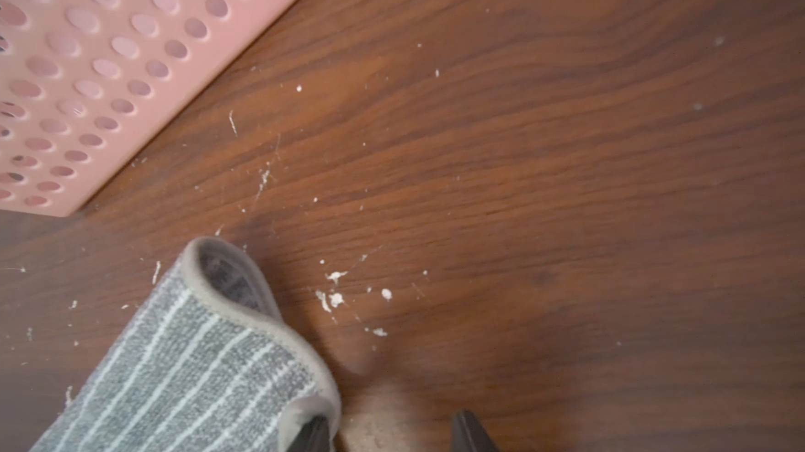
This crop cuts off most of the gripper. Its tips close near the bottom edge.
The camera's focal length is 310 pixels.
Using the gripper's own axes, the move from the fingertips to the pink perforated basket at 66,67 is 143 millimetres left, 97 millimetres up and 98 millimetres forward.
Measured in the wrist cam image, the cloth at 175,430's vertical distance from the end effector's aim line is 46 millimetres down.
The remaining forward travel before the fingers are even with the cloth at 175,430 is 32 millimetres.
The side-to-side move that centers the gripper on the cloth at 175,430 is 95 millimetres left.
